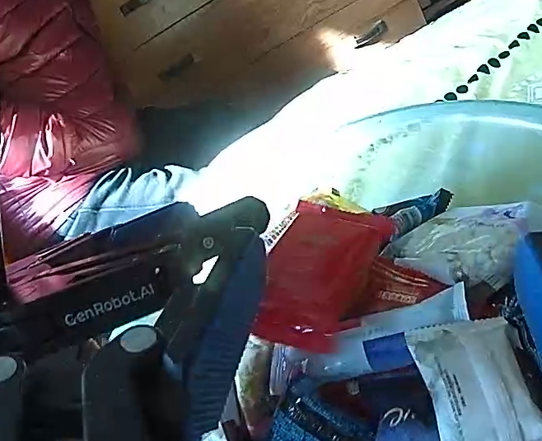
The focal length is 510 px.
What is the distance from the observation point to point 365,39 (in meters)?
1.169

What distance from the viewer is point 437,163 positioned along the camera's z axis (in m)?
0.327

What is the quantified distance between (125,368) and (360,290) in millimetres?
189

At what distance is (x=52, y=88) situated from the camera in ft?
2.355

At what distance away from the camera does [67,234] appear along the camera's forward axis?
0.763 meters

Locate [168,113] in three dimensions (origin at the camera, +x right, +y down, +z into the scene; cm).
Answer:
(-20.2, -19.7, 95.0)

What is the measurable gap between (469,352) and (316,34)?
3.462ft

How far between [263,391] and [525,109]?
0.227 meters

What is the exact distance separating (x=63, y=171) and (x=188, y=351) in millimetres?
719

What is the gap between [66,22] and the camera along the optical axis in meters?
0.745

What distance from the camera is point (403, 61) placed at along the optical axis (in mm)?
592

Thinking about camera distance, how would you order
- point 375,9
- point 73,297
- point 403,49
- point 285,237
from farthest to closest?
point 375,9 > point 403,49 > point 285,237 > point 73,297

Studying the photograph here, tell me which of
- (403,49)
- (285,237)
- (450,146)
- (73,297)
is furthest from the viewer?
(403,49)

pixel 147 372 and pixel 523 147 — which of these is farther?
pixel 523 147

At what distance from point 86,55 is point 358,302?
68.5 centimetres

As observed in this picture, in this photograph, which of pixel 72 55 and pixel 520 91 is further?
pixel 72 55

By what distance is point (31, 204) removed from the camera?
0.740 meters

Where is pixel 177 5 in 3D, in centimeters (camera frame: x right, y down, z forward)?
(-22.3, -45.7, 103.5)

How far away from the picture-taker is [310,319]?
0.240 metres

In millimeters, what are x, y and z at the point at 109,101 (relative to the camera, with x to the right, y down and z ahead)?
(-270, -178, 783)

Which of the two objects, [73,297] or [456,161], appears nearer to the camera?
[73,297]

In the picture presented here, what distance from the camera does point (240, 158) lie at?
2.014ft

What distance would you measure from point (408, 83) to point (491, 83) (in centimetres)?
10.2
